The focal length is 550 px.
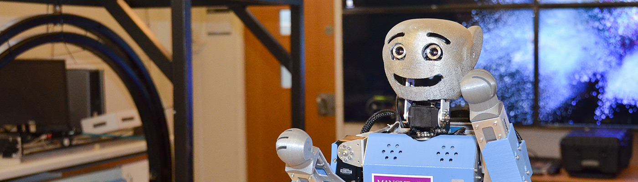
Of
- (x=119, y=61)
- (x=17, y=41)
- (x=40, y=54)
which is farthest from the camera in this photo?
(x=40, y=54)

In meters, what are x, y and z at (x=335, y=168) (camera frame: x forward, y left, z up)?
(1.34, -0.04, -0.19)

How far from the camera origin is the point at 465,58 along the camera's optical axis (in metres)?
1.21

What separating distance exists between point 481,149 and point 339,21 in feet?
6.99

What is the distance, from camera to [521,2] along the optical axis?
2729 millimetres

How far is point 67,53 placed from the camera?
2.95m

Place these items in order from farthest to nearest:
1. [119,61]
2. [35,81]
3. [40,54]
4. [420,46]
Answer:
[40,54]
[35,81]
[119,61]
[420,46]

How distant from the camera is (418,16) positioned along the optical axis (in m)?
2.92

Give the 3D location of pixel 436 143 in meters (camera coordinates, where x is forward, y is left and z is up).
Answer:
(1.24, -0.26, -0.12)

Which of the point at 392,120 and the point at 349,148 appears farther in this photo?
the point at 392,120

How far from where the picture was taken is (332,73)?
10.8ft

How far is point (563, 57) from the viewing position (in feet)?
8.85

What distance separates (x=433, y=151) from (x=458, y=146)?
0.06 m

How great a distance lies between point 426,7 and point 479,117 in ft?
6.11

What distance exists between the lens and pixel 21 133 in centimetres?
238

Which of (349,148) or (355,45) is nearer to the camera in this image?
(349,148)

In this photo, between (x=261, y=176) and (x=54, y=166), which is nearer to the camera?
(x=54, y=166)

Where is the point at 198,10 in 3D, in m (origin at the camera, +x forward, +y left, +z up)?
(3.57, 0.77, 0.52)

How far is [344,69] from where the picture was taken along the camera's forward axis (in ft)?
10.4

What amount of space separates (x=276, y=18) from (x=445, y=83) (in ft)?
7.56

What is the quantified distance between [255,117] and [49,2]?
1886mm

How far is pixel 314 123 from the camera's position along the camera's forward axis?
3379 millimetres

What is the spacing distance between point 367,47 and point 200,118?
1316 millimetres
